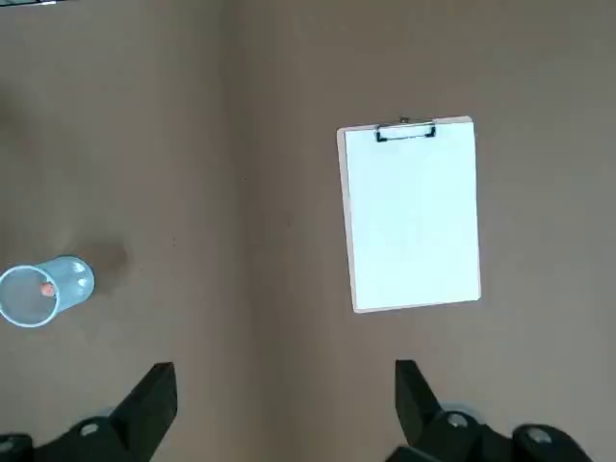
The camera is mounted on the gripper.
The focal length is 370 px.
### Where along the depth axis is point 123,372, counting from the camera?
(1) 395 millimetres
(2) 634 millimetres
(3) 246 millimetres
(2)

### Point 339,311 is how far from the camera?
(1) 631 millimetres
(2) 217 millimetres
(3) 370 millimetres
(1)

### What's the depth to point 317,213?
(1) 334 millimetres
(2) 612 millimetres
(3) 182 millimetres
(2)

### Estimate depth: point 116,332.
(1) 2591 millimetres
(2) 1006 millimetres
(3) 627 millimetres
(4) 1614 millimetres
(3)

